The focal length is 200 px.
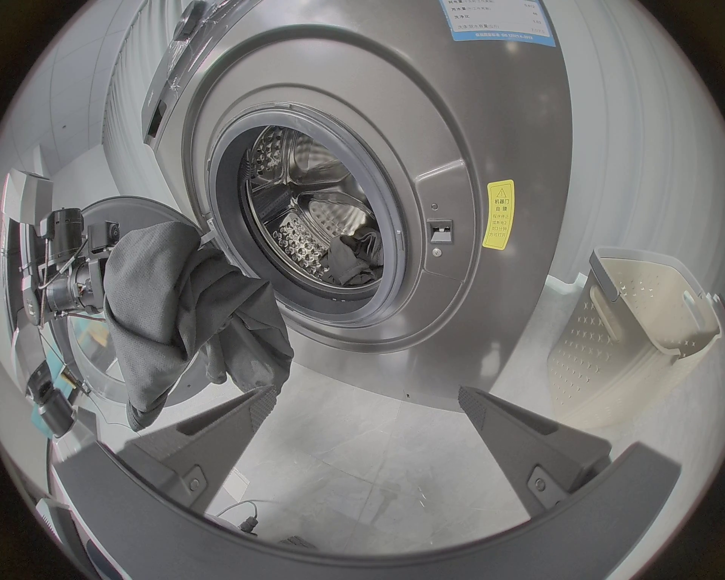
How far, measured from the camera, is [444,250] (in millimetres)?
166

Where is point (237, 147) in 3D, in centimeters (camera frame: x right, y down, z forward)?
(-16.0, -18.2, 19.0)

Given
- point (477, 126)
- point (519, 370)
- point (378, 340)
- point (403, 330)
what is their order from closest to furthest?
point (477, 126) < point (403, 330) < point (378, 340) < point (519, 370)

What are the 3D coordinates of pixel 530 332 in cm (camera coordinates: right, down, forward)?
(52.9, 13.7, 49.3)

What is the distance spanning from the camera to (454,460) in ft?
1.065

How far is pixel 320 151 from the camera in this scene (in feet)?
1.411

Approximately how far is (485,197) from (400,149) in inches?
2.81

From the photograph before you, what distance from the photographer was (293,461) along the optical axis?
399mm

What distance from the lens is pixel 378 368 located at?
1.240ft

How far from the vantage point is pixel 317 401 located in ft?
1.735

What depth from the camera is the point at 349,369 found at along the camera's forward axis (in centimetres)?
45.0

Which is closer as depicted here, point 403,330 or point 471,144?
point 471,144

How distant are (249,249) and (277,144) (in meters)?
0.308

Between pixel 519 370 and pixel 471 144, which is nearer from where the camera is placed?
pixel 471 144

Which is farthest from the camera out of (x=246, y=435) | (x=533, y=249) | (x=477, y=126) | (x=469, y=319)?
(x=469, y=319)

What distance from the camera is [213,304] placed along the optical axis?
0.164 m

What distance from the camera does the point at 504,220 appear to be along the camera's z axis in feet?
0.395

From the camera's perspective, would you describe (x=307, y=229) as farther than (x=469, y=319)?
Yes

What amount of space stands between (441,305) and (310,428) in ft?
1.671

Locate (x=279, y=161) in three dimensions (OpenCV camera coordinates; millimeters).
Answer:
(-230, -355, 459)

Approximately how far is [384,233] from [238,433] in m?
0.178

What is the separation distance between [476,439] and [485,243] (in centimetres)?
46.6

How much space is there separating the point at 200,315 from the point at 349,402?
1.565ft
